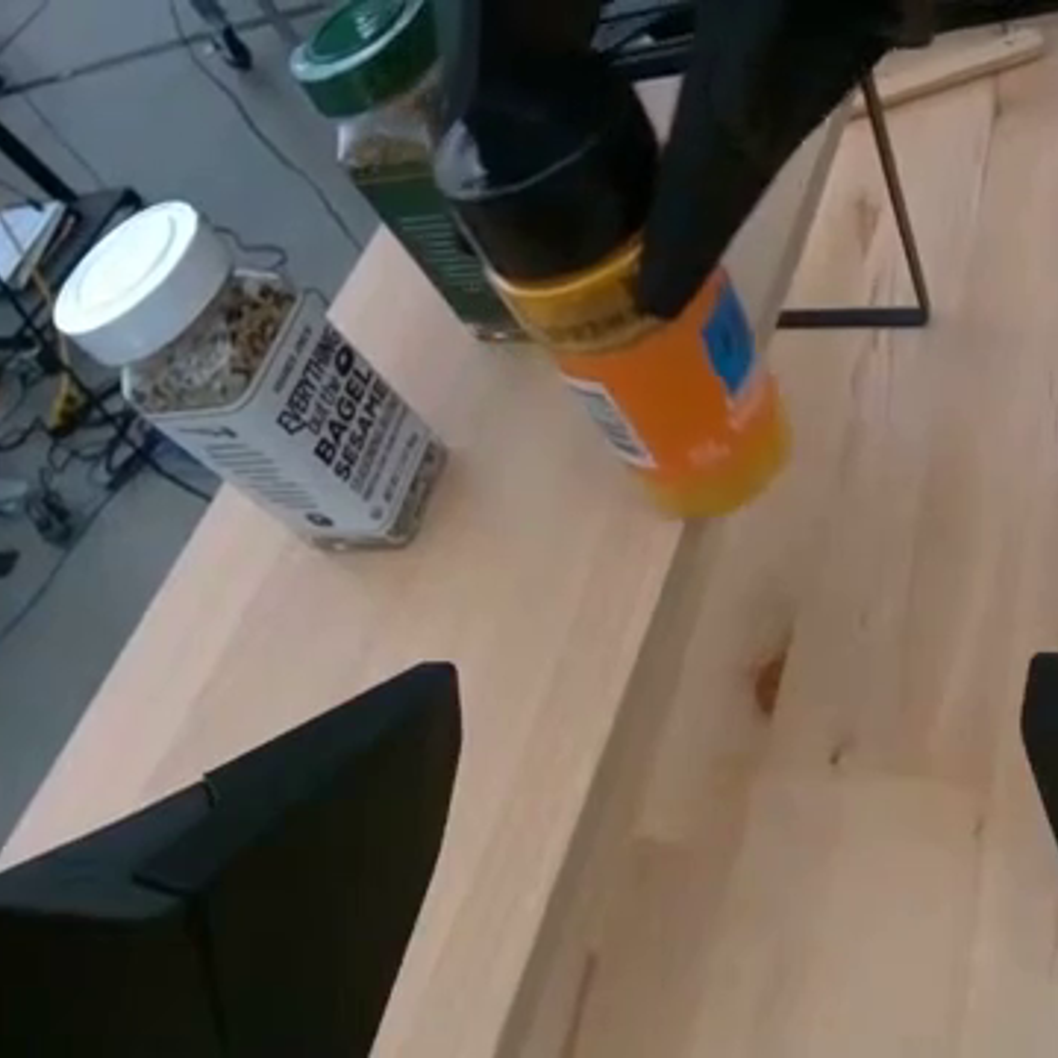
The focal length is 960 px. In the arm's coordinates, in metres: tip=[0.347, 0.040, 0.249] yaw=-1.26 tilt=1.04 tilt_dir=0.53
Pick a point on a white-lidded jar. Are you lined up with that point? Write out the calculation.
White-lidded jar: at (245, 377)
Spot straight below the gripper: below the picture
Gap right in the picture ≈ -0.135 m
Gap up in the picture ≈ 0.128 m
Picture right, in the arm's axes = (cos(yaw), sin(yaw)) = (cos(-1.26), sin(-1.26)) = (0.306, -0.952)
Picture up, in the arm's axes = (-sin(yaw), cos(yaw)) = (0.952, 0.306)
Move = gap right × picture right + gap up × picture up = -0.135 × (0.306, -0.952) + 0.128 × (0.952, 0.306) = (0.081, 0.168) m
Goal = tip + move = (0.347, 0.040) + (0.081, 0.168) = (0.428, 0.208) m
Length of the move = √(0.081² + 0.168²) = 0.187 m
Lined up (within 0.02 m)? 0.187 ≥ 0.02, so no
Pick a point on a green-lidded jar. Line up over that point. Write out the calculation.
Green-lidded jar: at (362, 69)
Spot straight below the gripper: below the picture
Gap right in the picture ≈ -0.094 m
Gap up in the picture ≈ 0.199 m
Picture right, in the arm's axes = (cos(yaw), sin(yaw)) = (cos(-1.26), sin(-1.26)) = (0.306, -0.952)
Picture up, in the arm's axes = (-sin(yaw), cos(yaw)) = (0.952, 0.306)
Move = gap right × picture right + gap up × picture up = -0.094 × (0.306, -0.952) + 0.199 × (0.952, 0.306) = (0.161, 0.150) m
Goal = tip + move = (0.347, 0.040) + (0.161, 0.150) = (0.508, 0.190) m
Length of the move = √(0.161² + 0.150²) = 0.220 m
Lined up before moving (within 0.02 m)? 0.220 ≥ 0.02, so no
